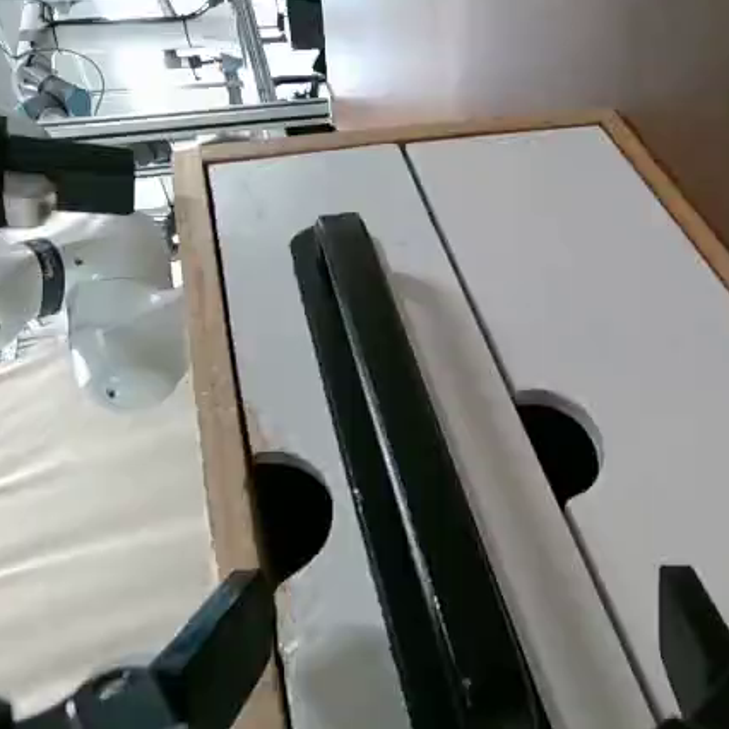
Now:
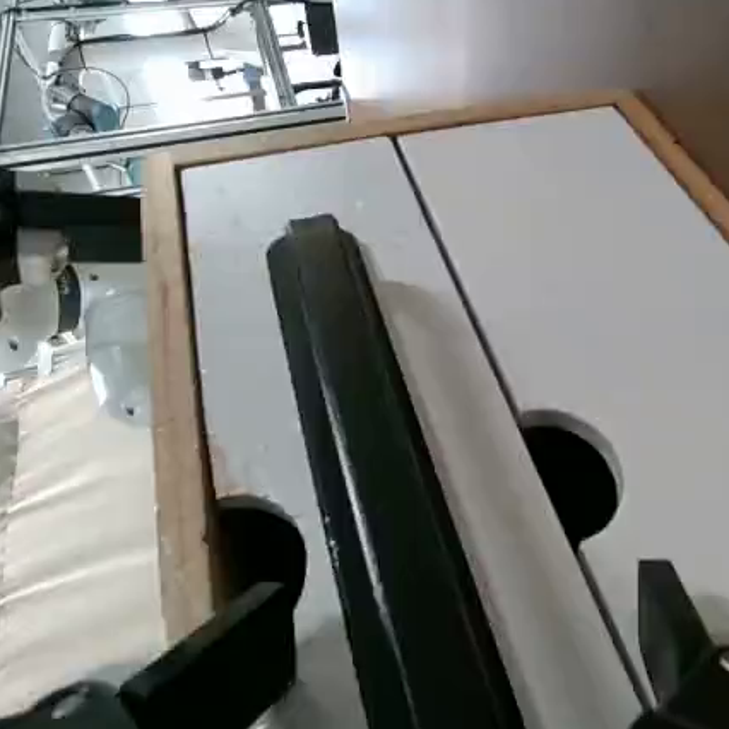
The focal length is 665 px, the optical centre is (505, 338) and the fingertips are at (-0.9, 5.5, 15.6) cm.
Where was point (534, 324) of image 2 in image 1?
[528, 316]
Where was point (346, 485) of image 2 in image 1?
[379, 444]
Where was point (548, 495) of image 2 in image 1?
[540, 463]
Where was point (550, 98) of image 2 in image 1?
[540, 113]
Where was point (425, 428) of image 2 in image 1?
[433, 400]
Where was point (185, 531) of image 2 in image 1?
[228, 480]
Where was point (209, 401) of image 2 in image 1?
[241, 371]
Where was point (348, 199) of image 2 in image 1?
[359, 199]
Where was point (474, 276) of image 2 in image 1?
[476, 272]
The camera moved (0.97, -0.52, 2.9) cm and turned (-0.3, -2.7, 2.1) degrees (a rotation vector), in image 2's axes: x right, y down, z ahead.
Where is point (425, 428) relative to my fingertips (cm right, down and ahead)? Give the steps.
Same point in image 1: (433, 400)
Lens distortion: small
Corrected for the turn = (433, 400) rotated by (0.3, 2.7, -2.1) degrees = (467, 398)
Disparity in x = 467 - 425 = 42 px
Pixels from centre = 467 - 505 = -38 px
Depth = (focal length * move right - pixels from centre * move ahead) / disparity = (665 * 0.97 - (-38) * 2.9) / 42 = (645.05 - (-110.2)) / 42 = 755.25 / 42 = 18.0 cm
Right of the camera = (x - centre x) * depth / focal length = (425 - 505) * 18.0 / 665 = -2.2 cm
Down from the camera = (y - centre y) * depth / focal length = (428 - 338) * 18.0 / 665 = 2.4 cm
From the fingertips = (right, down, depth) - fingertips = (-2.2, 2.4, 18.0) - (-0.9, 5.5, 15.6) = (-1.3, -3.1, 2.4) cm
Would closing now pinch that exact spot? no
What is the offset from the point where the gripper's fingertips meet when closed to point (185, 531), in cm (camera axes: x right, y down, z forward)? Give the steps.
Same point in image 1: (228, 480)
Lens distortion: small
Corrected for the turn = (228, 480) rotated by (0.3, 2.7, -2.1) degrees = (270, 483)
Disparity in x = 270 - 185 = 85 px
Pixels from centre = 270 - 505 = -235 px
Depth = (focal length * move right - pixels from centre * move ahead) / disparity = (665 * 0.97 - (-235) * 2.9) / 85 = (645.05 - (-681.5)) / 85 = 1326.55 / 85 = 15.6 cm
Right of the camera = (x - centre x) * depth / focal length = (185 - 505) * 15.6 / 665 = -7.5 cm
Down from the camera = (y - centre y) * depth / focal length = (531 - 338) * 15.6 / 665 = 4.5 cm
From the fingertips = (right, down, depth) - fingertips = (-7.5, 4.5, 15.6) - (-0.9, 5.5, 15.6) = (-6.6, -1.0, 0.0) cm
Would closing now pinch that exact spot? no
